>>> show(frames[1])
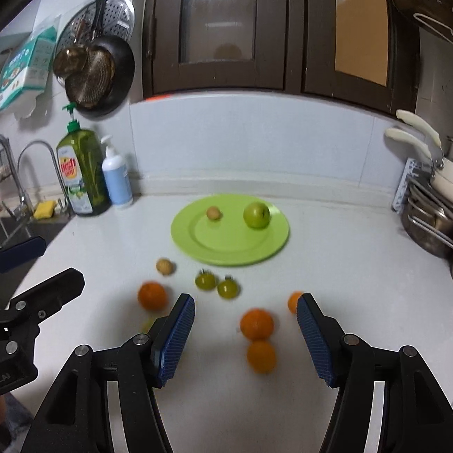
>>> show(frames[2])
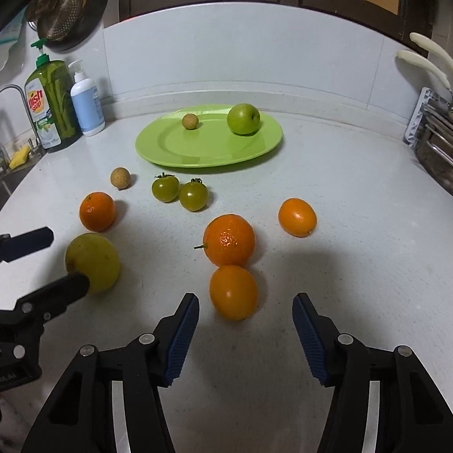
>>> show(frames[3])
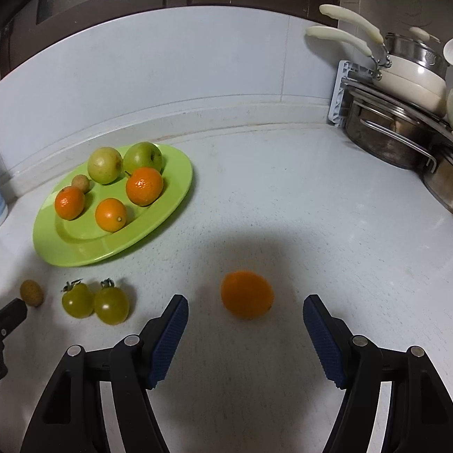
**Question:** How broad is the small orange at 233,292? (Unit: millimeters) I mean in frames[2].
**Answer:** 32 millimeters.

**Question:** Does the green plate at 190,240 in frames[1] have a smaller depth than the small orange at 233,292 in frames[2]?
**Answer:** No.

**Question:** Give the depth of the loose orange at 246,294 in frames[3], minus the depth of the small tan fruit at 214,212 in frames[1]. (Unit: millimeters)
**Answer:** -290 millimeters.

